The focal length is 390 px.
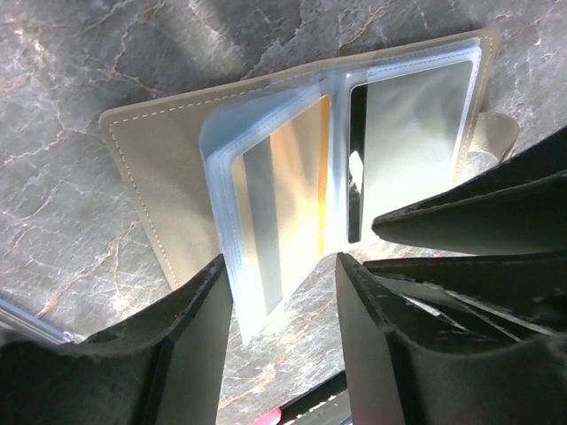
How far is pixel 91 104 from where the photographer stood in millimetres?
125

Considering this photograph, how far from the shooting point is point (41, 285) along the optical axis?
161 mm

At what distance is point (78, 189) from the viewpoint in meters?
0.14

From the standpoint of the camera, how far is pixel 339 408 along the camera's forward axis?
1.146ft

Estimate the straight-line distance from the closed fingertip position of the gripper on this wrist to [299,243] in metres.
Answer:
0.03

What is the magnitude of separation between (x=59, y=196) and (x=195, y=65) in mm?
69

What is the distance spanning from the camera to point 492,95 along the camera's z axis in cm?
18.3

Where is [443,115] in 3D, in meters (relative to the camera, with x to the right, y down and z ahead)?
(0.074, -0.045, 0.176)

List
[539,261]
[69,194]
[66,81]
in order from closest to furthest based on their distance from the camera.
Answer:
[539,261] → [66,81] → [69,194]

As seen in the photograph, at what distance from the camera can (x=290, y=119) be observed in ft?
0.45

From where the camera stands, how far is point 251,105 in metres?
0.14

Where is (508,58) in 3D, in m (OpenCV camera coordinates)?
(0.103, -0.070, 0.173)

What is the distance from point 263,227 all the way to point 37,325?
0.11 meters

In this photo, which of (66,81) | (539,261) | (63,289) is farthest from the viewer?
(63,289)

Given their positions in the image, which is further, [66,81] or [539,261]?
[66,81]

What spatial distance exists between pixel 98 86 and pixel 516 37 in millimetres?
172

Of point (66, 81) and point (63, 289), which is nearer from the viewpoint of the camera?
point (66, 81)

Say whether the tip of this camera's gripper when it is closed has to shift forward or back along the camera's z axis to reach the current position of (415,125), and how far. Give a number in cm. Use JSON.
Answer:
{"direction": "forward", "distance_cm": 2.4}

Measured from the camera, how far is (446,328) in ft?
0.26

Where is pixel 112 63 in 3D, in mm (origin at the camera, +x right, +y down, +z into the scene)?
(-53, -47, 120)

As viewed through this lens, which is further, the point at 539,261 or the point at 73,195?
the point at 73,195

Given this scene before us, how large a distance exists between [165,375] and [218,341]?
48 millimetres

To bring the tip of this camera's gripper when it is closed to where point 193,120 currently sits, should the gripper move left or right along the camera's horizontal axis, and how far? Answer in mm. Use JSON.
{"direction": "left", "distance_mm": 33}

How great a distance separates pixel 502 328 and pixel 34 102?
15.9 centimetres

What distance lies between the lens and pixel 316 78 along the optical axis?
14.6cm

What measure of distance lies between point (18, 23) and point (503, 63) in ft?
0.61

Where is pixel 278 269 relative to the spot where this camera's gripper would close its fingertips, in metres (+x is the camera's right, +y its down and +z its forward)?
(-0.003, 0.006, 0.017)
